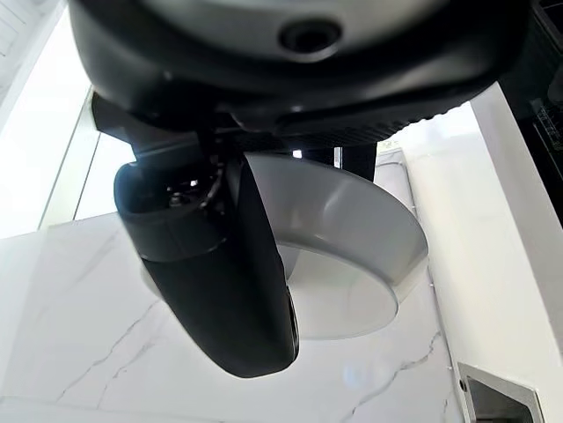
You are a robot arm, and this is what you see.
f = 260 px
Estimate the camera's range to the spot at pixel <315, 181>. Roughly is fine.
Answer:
~11 centimeters.
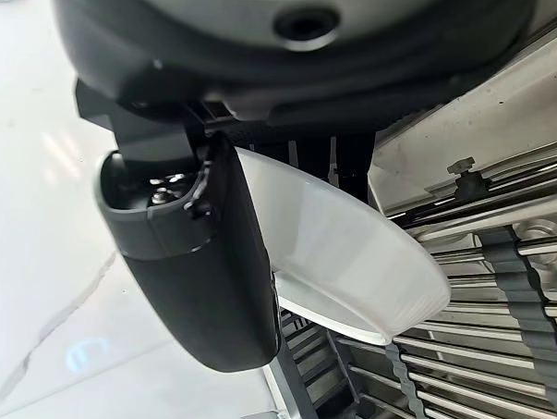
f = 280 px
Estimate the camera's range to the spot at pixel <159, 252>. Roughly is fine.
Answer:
~5 centimeters.
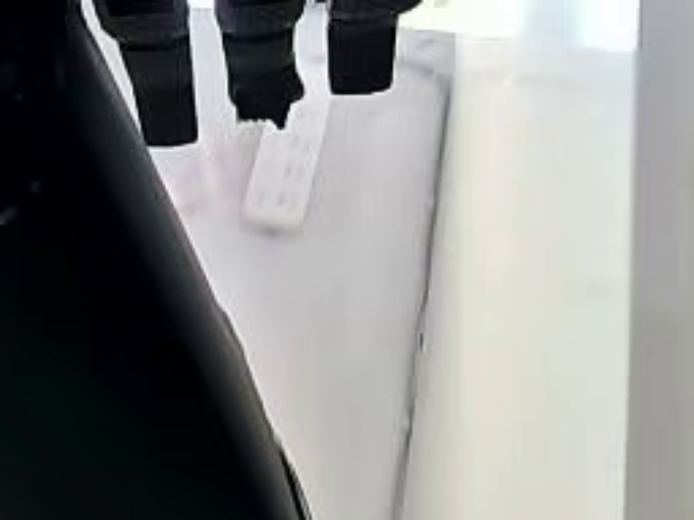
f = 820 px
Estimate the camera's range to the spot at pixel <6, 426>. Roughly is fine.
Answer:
~7 centimeters.
